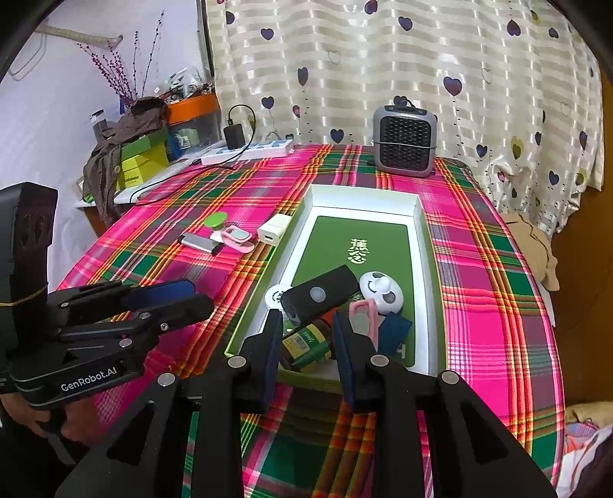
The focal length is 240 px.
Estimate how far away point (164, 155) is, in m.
0.655
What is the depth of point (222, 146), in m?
0.813
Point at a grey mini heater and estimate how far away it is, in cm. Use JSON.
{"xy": [403, 132], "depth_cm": 34.6}
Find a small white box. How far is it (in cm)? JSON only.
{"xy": [271, 232], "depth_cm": 26.7}
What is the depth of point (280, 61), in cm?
57.5
